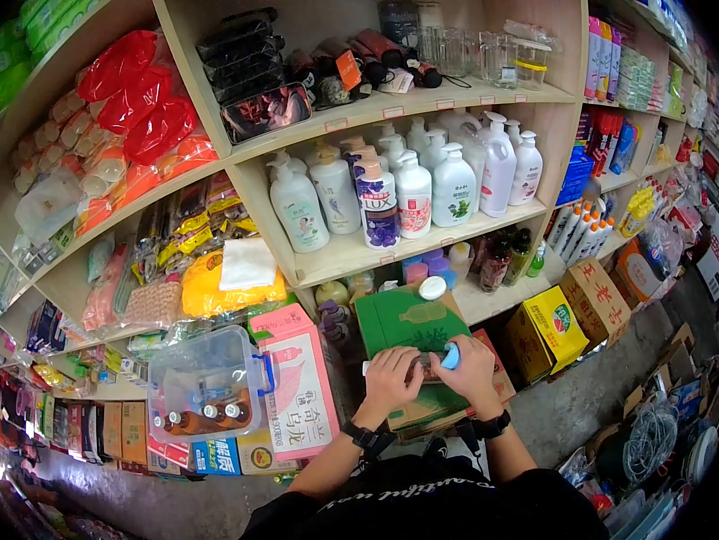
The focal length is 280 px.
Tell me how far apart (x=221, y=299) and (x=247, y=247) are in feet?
0.497

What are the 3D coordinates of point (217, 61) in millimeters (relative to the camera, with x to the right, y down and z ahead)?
(-223, -333, 305)

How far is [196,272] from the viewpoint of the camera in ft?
2.227

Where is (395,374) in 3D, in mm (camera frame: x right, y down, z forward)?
(63, 177, 444)

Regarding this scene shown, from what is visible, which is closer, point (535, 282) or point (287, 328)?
point (287, 328)

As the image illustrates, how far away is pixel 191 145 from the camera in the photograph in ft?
1.211

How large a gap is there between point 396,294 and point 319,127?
0.391 meters

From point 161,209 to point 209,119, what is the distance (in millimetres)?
520

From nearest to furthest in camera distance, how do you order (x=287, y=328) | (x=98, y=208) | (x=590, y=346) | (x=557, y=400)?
1. (x=98, y=208)
2. (x=287, y=328)
3. (x=590, y=346)
4. (x=557, y=400)

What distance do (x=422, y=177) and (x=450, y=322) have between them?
0.329 m

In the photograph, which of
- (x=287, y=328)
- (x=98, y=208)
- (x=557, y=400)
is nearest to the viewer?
(x=98, y=208)

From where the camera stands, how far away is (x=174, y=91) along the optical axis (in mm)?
296

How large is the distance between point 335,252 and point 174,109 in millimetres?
525

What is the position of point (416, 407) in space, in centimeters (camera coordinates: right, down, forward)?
(11.3, 26.6, 48.3)

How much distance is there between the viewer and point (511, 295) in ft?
3.172

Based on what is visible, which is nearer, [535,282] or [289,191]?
[289,191]

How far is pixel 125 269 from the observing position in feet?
2.209

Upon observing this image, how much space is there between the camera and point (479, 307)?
96.6 cm

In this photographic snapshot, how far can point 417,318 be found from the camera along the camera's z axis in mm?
586

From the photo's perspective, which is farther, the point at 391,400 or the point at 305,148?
the point at 305,148

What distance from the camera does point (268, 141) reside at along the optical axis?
1.288 feet

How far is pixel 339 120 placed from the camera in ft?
1.301

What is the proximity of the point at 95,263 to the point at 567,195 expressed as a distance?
1.611m
